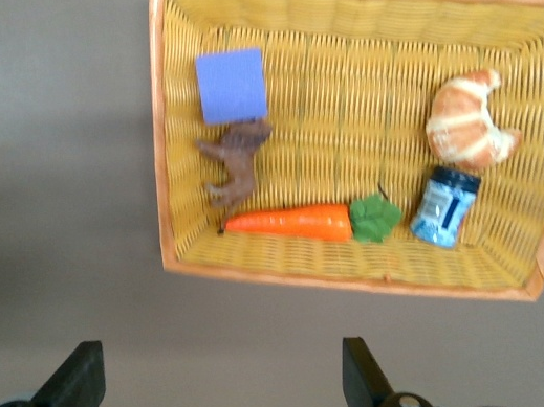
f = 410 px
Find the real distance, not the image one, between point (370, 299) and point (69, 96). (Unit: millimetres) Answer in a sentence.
Point (370, 299) and point (69, 96) are 416 millimeters apart.
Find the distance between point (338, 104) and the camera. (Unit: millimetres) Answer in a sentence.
The image puts point (338, 104) at a depth of 431 millimeters.
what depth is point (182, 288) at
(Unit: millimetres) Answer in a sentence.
The distance from the camera to point (182, 288) is 491 millimeters.
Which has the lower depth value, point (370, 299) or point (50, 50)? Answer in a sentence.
Measured from the camera, the closer of point (370, 299) and point (50, 50) is point (50, 50).
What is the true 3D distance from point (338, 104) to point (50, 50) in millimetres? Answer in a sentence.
In the real scene, point (338, 104) and point (50, 50) are separated by 314 millimeters, point to point.
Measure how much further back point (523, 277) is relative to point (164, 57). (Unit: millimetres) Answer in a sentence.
Point (523, 277) is farther from the camera than point (164, 57) by 72 millimeters.
